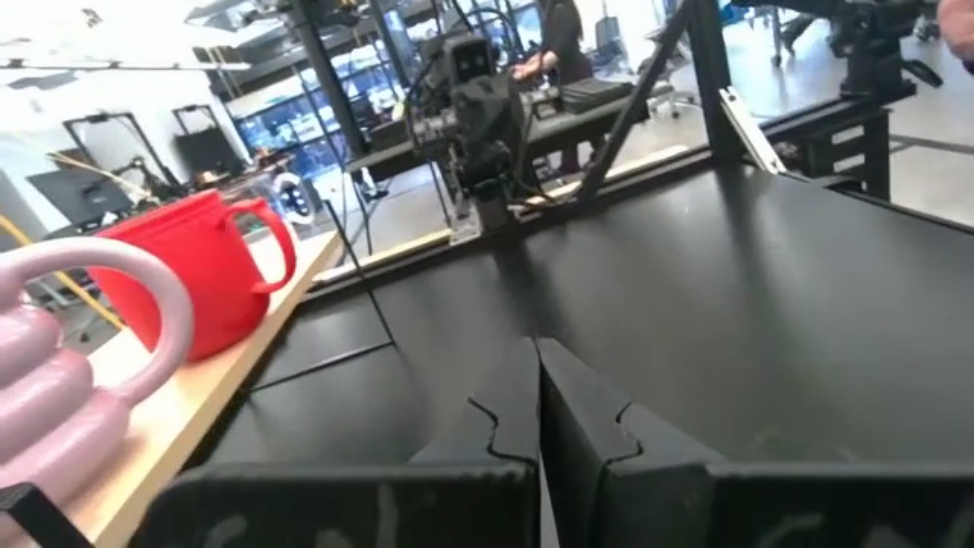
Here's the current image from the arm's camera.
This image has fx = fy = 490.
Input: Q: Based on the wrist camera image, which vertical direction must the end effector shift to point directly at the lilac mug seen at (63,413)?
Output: Down
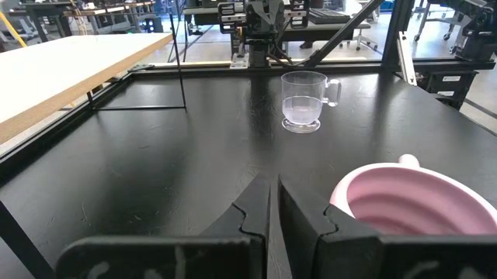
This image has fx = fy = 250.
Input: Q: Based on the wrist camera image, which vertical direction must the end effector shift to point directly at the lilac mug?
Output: Down
